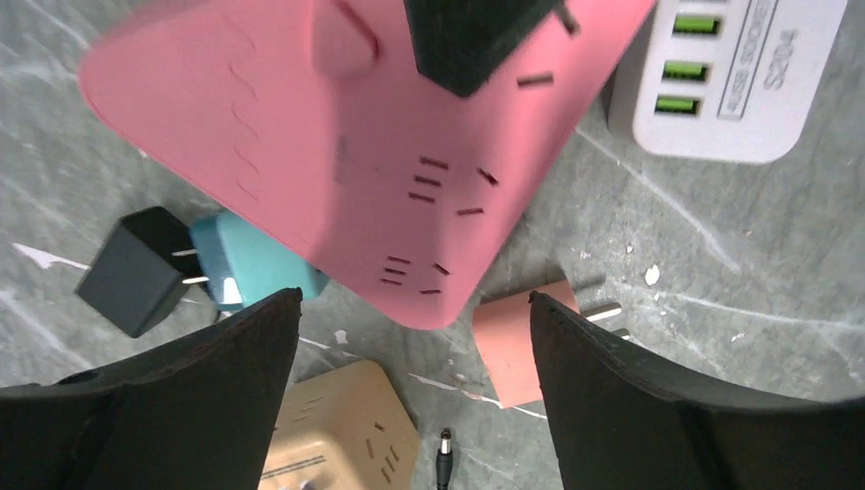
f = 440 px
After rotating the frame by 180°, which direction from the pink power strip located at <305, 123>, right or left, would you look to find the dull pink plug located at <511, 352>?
left
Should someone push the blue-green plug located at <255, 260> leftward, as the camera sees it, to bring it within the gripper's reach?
no
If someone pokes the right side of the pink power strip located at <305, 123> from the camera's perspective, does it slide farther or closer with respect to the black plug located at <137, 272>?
closer
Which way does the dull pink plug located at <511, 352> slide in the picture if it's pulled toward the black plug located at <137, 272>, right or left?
left
